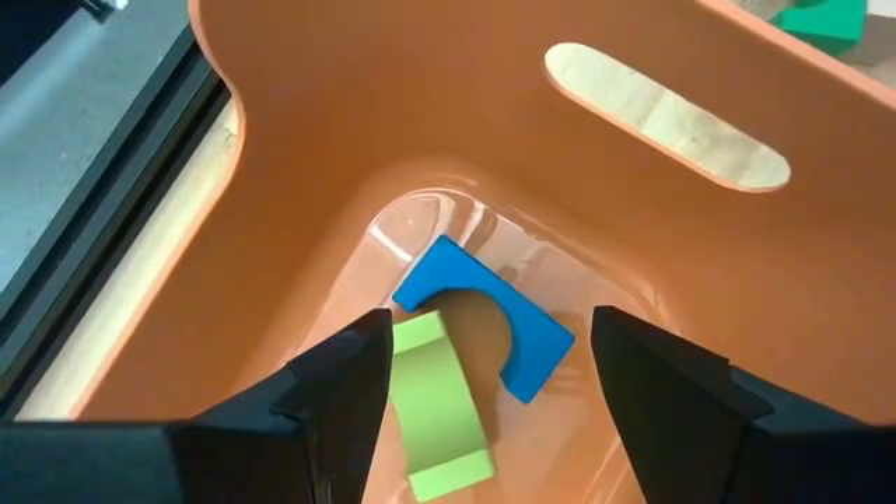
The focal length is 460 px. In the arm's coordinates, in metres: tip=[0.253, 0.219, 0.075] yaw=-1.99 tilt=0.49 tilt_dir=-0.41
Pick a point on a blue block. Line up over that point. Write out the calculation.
Blue block: pixel (450, 270)
Going straight down, the gripper lands at: (478, 329)
Gap right in the picture: about -0.011 m
Gap up in the picture: about 0.020 m
Picture right, in the arm's axes = (cos(yaw), sin(yaw)) = (cos(-1.99), sin(-1.99)) = (-0.407, -0.913)
Picture up, in the arm's axes = (-sin(yaw), cos(yaw)) = (0.913, -0.407)
Move = gap right * picture right + gap up * picture up = -0.011 * (-0.407, -0.913) + 0.020 * (0.913, -0.407) = (0.023, 0.002) m
New position = tip + move = (0.253, 0.219) + (0.023, 0.002) = (0.276, 0.221) m
Length of the move = sqrt(0.023^2 + 0.002^2) = 0.023 m
Already lined up (within 0.02 m)? 0.023 >= 0.02, so no
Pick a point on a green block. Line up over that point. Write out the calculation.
Green block: pixel (443, 434)
Going straight down, the gripper lands at: (478, 329)
Gap right in the picture: about -0.014 m
Gap up in the picture: about -0.037 m
Picture right, in the arm's axes = (cos(yaw), sin(yaw)) = (cos(-1.99), sin(-1.99)) = (-0.407, -0.913)
Picture up, in the arm's axes = (-sin(yaw), cos(yaw)) = (0.913, -0.407)
Move = gap right * picture right + gap up * picture up = -0.014 * (-0.407, -0.913) + (-0.037) * (0.913, -0.407) = (-0.028, 0.028) m
New position = tip + move = (0.253, 0.219) + (-0.028, 0.028) = (0.225, 0.247) m
Length of the move = sqrt((-0.028)^2 + 0.028^2) = 0.040 m
Already lined up (within 0.02 m)? 0.040 >= 0.02, so no
